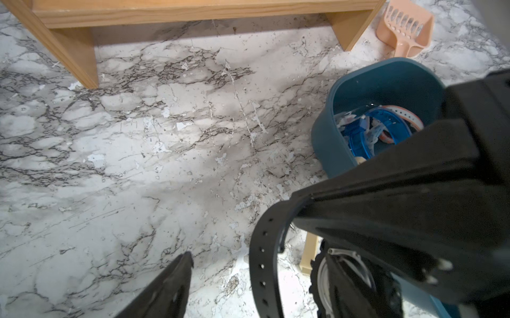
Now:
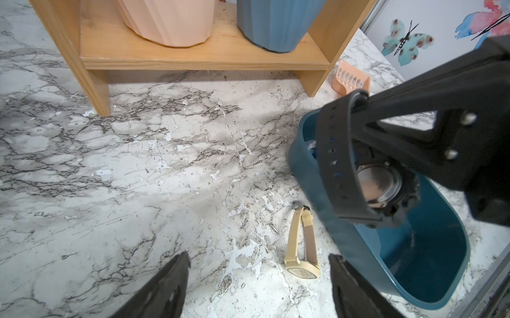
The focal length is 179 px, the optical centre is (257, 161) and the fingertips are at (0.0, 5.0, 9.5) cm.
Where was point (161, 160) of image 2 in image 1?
[159, 142]
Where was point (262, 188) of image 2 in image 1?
[277, 174]
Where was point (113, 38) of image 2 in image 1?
out of view
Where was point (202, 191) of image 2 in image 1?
[206, 179]
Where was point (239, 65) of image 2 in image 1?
[248, 10]
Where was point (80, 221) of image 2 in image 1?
[75, 213]
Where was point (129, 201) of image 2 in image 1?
[125, 191]
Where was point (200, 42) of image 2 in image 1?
out of view
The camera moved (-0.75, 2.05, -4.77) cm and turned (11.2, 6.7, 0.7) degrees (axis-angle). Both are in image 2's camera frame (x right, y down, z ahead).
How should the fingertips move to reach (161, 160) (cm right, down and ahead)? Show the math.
Same point in image 1: (159, 142)
Lens distortion: small
Without the rotation = (159, 142) rotated by (-11.2, -6.7, -0.7) degrees = (130, 178)
Parallax in x = 130 - 161 = -31 px
Pixels from centre = 130 - 257 = -127 px
Depth = (focal length × move right - pixels from centre × move ahead) / parallax = (179 × (-0.75) - (-127) × (-4.77)) / (-31) = (-134.25 - 605.79) / (-31) = -740.04 / (-31) = 23.9 cm
Right of the camera = (x - centre x) × depth / focal length = (161 - 257) × 23.9 / 179 = -12.8 cm
Down from the camera = (y - centre y) × depth / focal length = (160 - 161) × 23.9 / 179 = -0.1 cm
Offset = (right, down, depth) - fingertips = (-12.8, -0.1, 23.9) - (0.0, 5.0, 9.5) = (-12.8, -5.1, 14.4) cm
Between the fingers? no
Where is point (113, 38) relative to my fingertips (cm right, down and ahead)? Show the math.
Same point in image 1: out of view, so can't triangulate
Estimated depth ≈ 19.8 cm
Right of the camera ≈ -15.9 cm
Down from the camera ≈ -12.8 cm
Offset = (right, down, depth) - fingertips = (-15.9, -12.8, 19.8) - (0.0, 5.0, 9.5) = (-15.9, -17.8, 10.3) cm
Between the fingers? no
